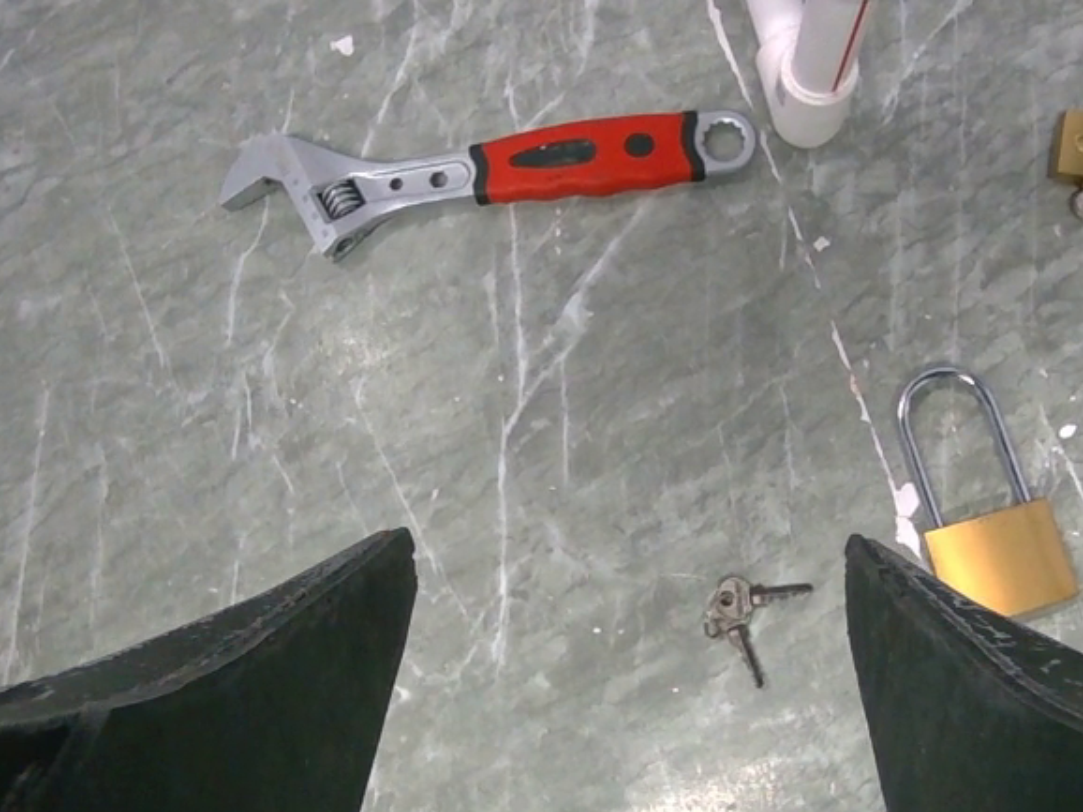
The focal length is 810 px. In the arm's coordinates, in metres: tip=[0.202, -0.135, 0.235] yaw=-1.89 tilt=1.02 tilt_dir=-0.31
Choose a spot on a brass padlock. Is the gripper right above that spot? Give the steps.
Brass padlock: at (997, 556)
Spot straight below the gripper: (657, 558)
Offset right in the picture ~ 0.148 m
Offset up in the picture ~ 0.002 m
Picture right, in the arm's axes = (cos(yaw), sin(yaw)) = (cos(-1.89), sin(-1.89)) = (-0.314, -0.949)
Picture up, in the arm's axes = (-sin(yaw), cos(yaw)) = (0.949, -0.314)
Move = offset right * picture right + offset up * picture up = 0.148 * (-0.314, -0.949) + 0.002 * (0.949, -0.314) = (-0.045, -0.141) m
New position = tip + move = (0.202, -0.135) + (-0.045, -0.141) = (0.157, -0.276) m
Distance to move = sqrt((-0.045)**2 + (-0.141)**2) = 0.148 m
Lined up (within 0.02 m)? 0.148 >= 0.02, so no
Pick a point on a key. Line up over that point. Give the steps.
Key: at (741, 604)
Spot straight below the gripper: (657, 558)
Offset right in the picture ~ 0.038 m
Offset up in the picture ~ -0.020 m
Picture right, in the arm's axes = (cos(yaw), sin(yaw)) = (cos(-1.89), sin(-1.89)) = (-0.314, -0.949)
Picture up, in the arm's axes = (-sin(yaw), cos(yaw)) = (0.949, -0.314)
Move = offset right * picture right + offset up * picture up = 0.038 * (-0.314, -0.949) + (-0.020) * (0.949, -0.314) = (-0.031, -0.030) m
New position = tip + move = (0.202, -0.135) + (-0.031, -0.030) = (0.171, -0.165) m
Distance to move = sqrt((-0.031)**2 + (-0.030)**2) = 0.043 m
Already lined up (within 0.02 m)? 0.043 >= 0.02, so no
